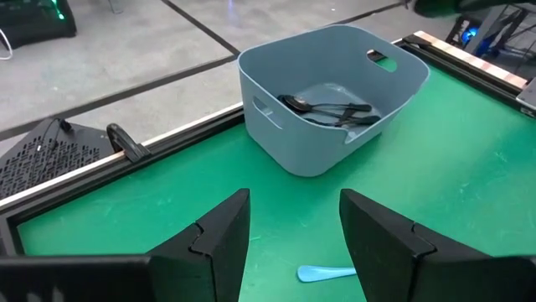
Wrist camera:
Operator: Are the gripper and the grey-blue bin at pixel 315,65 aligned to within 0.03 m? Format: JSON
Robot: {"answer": false}
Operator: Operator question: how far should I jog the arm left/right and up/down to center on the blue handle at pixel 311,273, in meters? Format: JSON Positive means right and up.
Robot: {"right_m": 0.034, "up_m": -0.170}
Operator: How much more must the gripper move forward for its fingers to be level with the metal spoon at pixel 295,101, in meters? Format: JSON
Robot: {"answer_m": 0.373}
